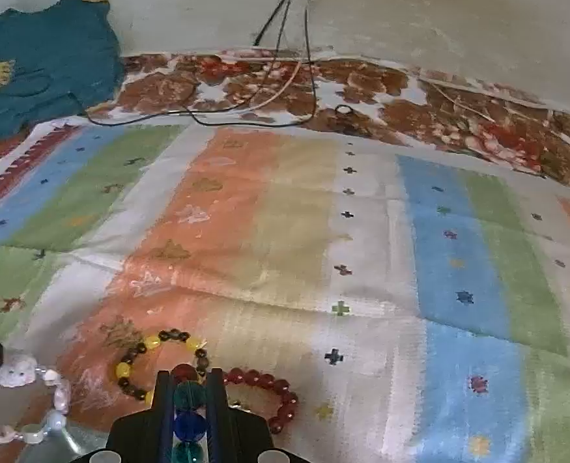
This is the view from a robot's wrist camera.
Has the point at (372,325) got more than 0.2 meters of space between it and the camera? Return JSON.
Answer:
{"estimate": true}
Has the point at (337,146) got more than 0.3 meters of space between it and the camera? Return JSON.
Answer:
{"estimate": true}
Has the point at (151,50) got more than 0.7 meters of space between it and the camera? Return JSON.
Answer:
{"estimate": true}
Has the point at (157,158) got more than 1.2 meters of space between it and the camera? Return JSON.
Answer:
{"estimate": false}
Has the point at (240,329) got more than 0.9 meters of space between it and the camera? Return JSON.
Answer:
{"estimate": false}
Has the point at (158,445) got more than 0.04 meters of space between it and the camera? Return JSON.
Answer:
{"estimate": true}
